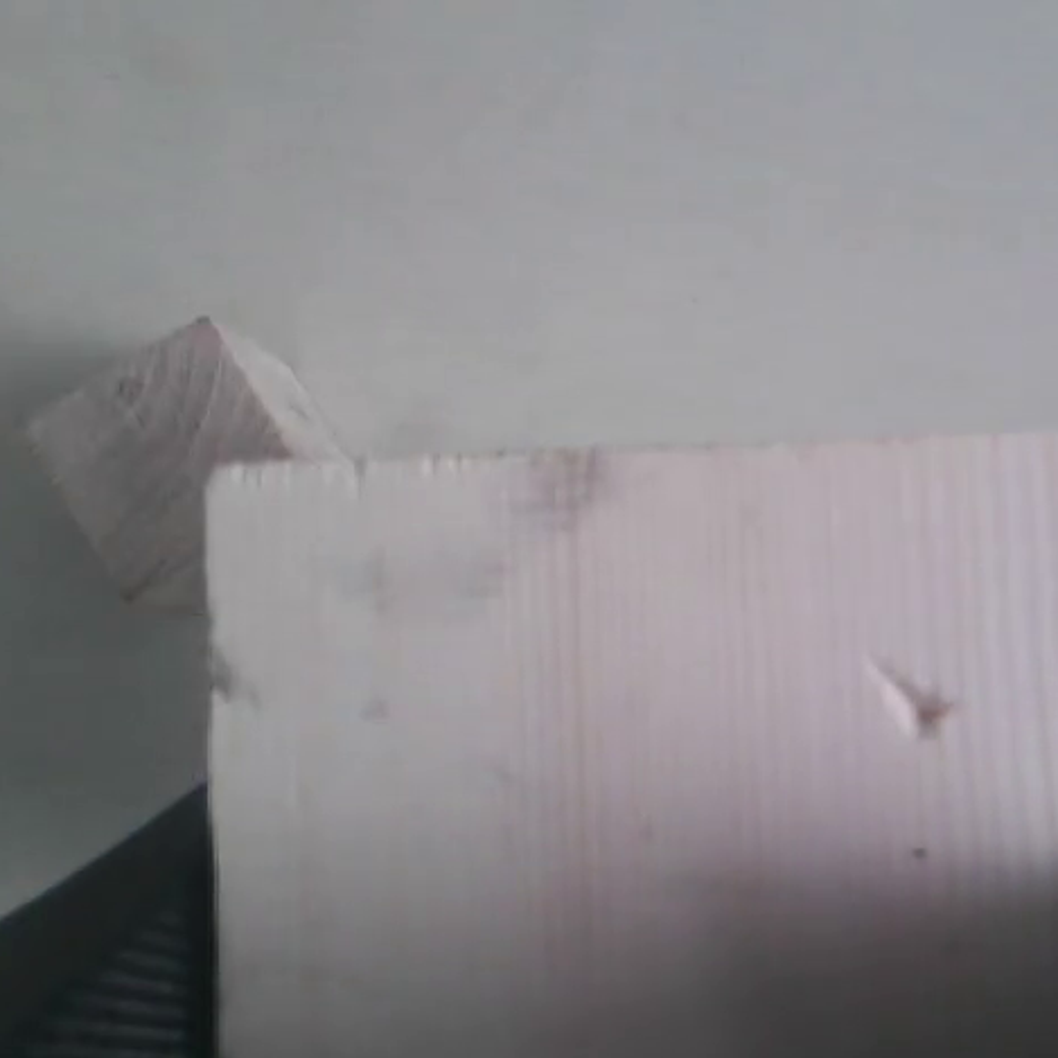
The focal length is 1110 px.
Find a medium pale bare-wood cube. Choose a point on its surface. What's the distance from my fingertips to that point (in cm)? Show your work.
Where the fingertips would meet: pixel (708, 807), depth ~ 12.0 cm
Medium pale bare-wood cube: pixel (134, 445), depth ~ 20.1 cm
Ahead = object depth - fingertip depth = 20.1 - 12.0 = 8.1 cm
Right of the fingertips ~ -10.2 cm
Down from the fingertips ~ -4.3 cm
Total distance = sqrt(ahead**2 + right**2 + down**2) = sqrt(8.1**2 + (-10.2)**2 + (-4.3)**2) = 13.7 cm
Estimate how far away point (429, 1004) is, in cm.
7.4
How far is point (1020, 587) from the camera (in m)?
0.078
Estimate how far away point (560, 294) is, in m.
0.248
